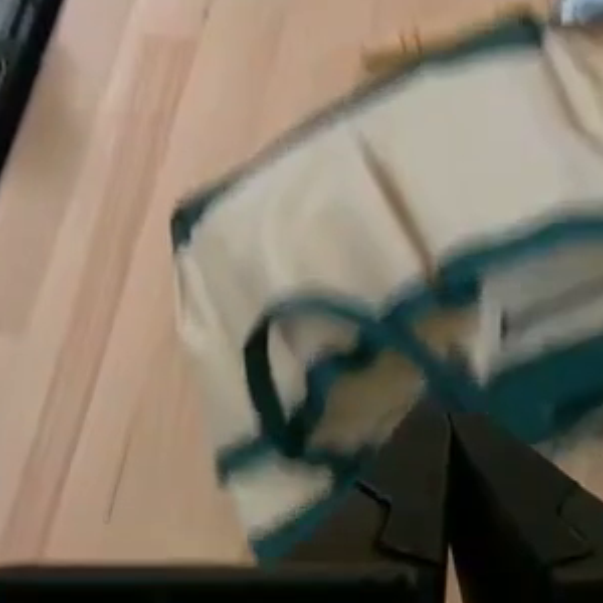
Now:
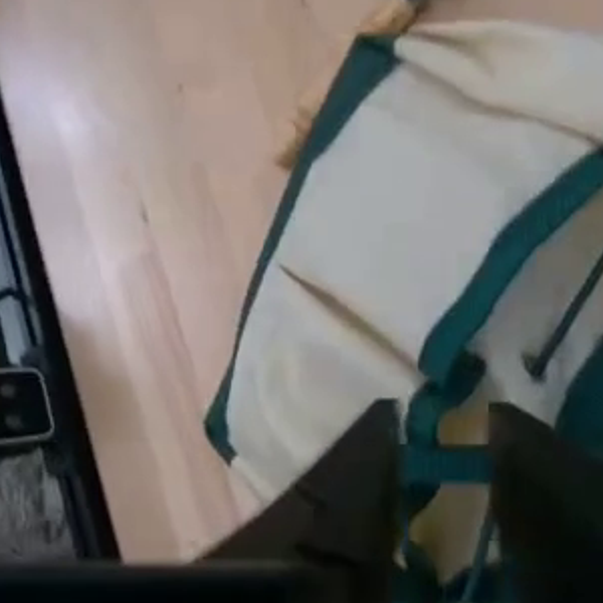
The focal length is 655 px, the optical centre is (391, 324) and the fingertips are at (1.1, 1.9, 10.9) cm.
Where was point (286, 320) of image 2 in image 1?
[331, 170]
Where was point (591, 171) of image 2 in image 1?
out of view
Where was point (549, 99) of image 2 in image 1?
out of view
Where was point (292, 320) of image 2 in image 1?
[337, 173]
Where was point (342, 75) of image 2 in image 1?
[495, 31]
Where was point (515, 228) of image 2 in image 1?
[559, 223]
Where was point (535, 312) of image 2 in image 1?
[534, 288]
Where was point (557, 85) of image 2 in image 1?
out of view
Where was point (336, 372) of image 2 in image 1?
[350, 234]
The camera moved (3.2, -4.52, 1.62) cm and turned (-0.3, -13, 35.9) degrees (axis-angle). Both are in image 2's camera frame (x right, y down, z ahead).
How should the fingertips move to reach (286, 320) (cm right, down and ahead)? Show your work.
Same point in image 1: (331, 170)
Lens distortion: small
With the camera's turn undone = (331, 170) rotated by (0.3, 13, -35.9) degrees = (391, 187)
Disparity in y = 187 - 320 = -133 px
Pixels from centre = 187 - 324 = -137 px
Depth = (focal length * move down - pixels from centre * move ahead) / disparity = (655 * (-4.52) - (-137) * 1.62) / (-133) = (-2960.6 - (-221.94)) / (-133) = -2738.66 / (-133) = 20.6 cm
Right of the camera = (x - centre x) * depth / focal length = (286 - 391) * 20.6 / 655 = -3.3 cm
Down from the camera = (y - centre y) * depth / focal length = (320 - 324) * 20.6 / 655 = -0.1 cm
Offset = (right, down, depth) - fingertips = (-3.3, -0.1, 20.6) - (1.1, 1.9, 10.9) = (-4.4, -2.0, 9.7) cm
Would the fingertips close on that exact spot? no
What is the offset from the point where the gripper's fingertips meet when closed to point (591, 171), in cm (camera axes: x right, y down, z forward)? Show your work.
Same point in image 1: out of view, so can't triangulate
Depth ~ 17.3 cm
Right of the camera = (x - centre x) * depth / focal length = (591 - 391) * 17.3 / 655 = 5.3 cm
Down from the camera = (y - centre y) * depth / focal length = (171 - 324) * 17.3 / 655 = -4.0 cm
Offset = (right, down, depth) - fingertips = (5.3, -4.0, 17.3) - (1.1, 1.9, 10.9) = (4.2, -5.9, 6.4) cm
Would the fingertips close on that exact spot? no
